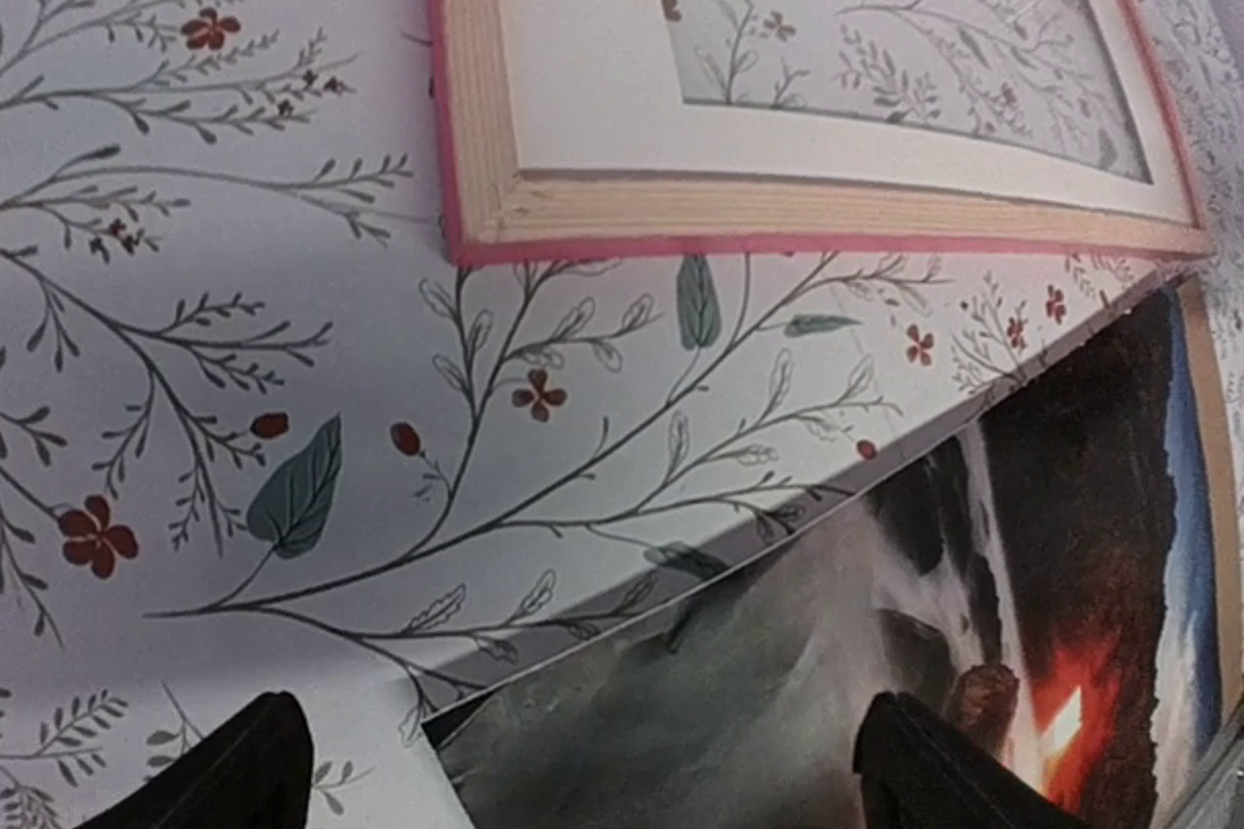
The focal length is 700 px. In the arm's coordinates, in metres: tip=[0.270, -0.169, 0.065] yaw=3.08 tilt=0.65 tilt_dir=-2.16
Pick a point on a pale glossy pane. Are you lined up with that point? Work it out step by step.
Pale glossy pane: at (942, 19)
Going straight down, the gripper lands at: (486, 637)
Gap right in the picture ≈ 0.184 m
Gap up in the picture ≈ 0.218 m
Picture right, in the arm's axes = (cos(yaw), sin(yaw)) = (cos(3.08), sin(3.08)) = (-0.998, 0.062)
Picture up, in the arm's axes = (-sin(yaw), cos(yaw)) = (-0.062, -0.998)
Move = gap right × picture right + gap up × picture up = 0.184 × (-0.998, 0.062) + 0.218 × (-0.062, -0.998) = (-0.197, -0.206) m
Target = tip + move = (0.270, -0.169) + (-0.197, -0.206) = (0.073, -0.375) m
Length of the move = √((-0.197)² + (-0.206)²) = 0.285 m
Lined up (within 0.02 m)? 0.285 ≥ 0.02, so no
